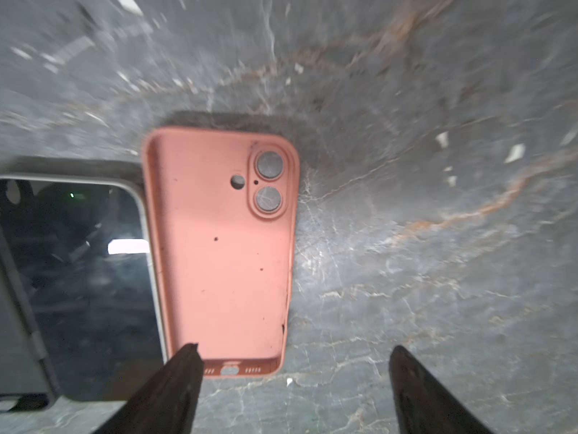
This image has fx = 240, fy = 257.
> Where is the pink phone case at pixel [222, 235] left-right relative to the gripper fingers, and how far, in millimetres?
For the pink phone case at pixel [222, 235]: 45 millimetres to the left.
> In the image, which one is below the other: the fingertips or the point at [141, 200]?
In the image, the fingertips are below the point at [141, 200].
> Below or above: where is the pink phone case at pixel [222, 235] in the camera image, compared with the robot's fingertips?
In the camera image, the pink phone case at pixel [222, 235] is above the robot's fingertips.
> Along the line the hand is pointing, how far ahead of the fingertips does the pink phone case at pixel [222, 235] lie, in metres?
Approx. 0.058 metres.
